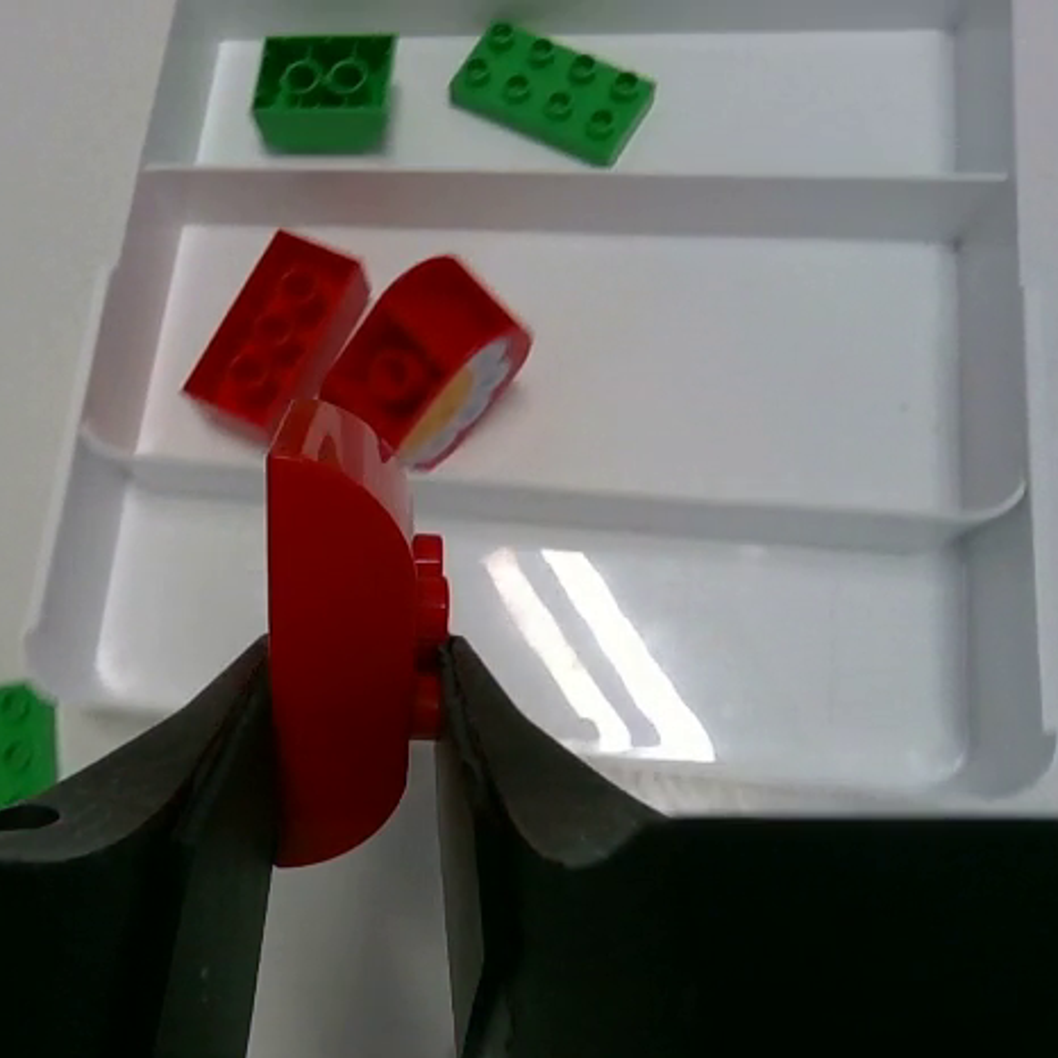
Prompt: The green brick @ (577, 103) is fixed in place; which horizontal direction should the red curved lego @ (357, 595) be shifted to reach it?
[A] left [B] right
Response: B

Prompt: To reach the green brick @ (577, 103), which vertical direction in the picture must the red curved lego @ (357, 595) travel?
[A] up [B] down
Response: A

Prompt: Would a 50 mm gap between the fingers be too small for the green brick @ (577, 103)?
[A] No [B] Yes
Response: A

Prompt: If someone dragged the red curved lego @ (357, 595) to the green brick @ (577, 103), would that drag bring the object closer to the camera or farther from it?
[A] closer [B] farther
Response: B

